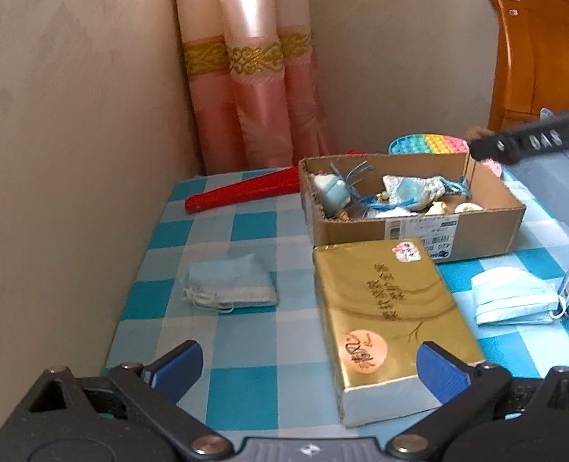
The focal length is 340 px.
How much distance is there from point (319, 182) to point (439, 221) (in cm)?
14.3

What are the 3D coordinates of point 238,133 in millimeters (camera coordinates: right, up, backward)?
(-90, 191, -644)

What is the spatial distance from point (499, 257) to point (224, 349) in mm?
311

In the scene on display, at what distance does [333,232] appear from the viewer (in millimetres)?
294

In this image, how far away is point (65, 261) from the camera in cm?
24.2

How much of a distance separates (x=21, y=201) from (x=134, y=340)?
0.558ft

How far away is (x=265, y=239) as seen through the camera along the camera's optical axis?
39.8 cm

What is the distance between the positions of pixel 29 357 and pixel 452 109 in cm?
137.1

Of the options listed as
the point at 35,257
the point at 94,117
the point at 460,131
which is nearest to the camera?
the point at 35,257

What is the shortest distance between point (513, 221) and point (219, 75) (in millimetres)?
533

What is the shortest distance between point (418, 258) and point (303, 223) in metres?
0.184

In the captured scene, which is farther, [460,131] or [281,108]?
[460,131]

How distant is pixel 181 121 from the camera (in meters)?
0.583

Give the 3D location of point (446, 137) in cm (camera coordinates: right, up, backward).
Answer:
(30.5, 18.5, -58.4)

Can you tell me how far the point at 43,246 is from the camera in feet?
0.707

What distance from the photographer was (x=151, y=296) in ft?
1.116

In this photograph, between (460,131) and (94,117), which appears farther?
(460,131)

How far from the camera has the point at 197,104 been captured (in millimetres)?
610

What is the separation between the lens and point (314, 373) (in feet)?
0.823

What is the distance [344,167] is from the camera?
0.405 m

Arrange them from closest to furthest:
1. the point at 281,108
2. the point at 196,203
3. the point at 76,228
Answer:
1. the point at 76,228
2. the point at 196,203
3. the point at 281,108

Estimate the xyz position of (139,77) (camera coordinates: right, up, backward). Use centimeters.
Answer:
(-19.9, 21.3, -40.2)
